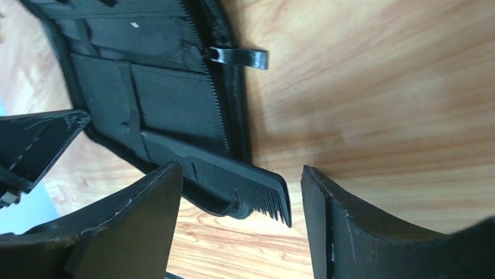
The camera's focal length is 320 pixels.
lateral delta fingertips to the black comb near [237, 181]
Use inches. 0.1 inches left
What's the remaining forward stroke to the black comb near [237, 181]? Use inches. About 0.3 inches
how far is the hand from the black case near [128, 10] at the finger tips
Use inches. About 4.4 inches
